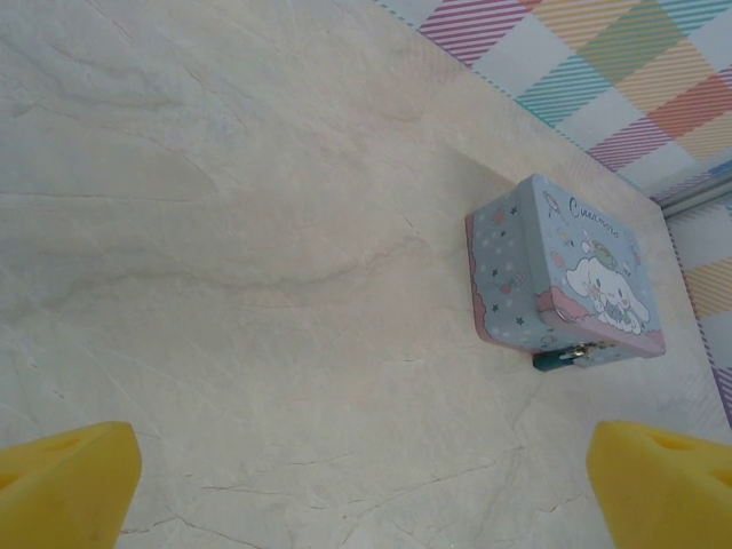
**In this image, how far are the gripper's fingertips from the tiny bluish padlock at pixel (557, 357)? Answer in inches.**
13.4 inches.

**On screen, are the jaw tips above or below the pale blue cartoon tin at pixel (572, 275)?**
Below.

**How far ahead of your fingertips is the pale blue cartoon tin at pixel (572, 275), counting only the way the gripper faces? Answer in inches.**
9.5 inches.

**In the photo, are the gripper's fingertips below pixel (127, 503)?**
No.

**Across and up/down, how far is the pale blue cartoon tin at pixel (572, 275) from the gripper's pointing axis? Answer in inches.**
Right 6.5 inches / down 3.1 inches.

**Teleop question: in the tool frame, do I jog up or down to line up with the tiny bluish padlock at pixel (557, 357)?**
Down.

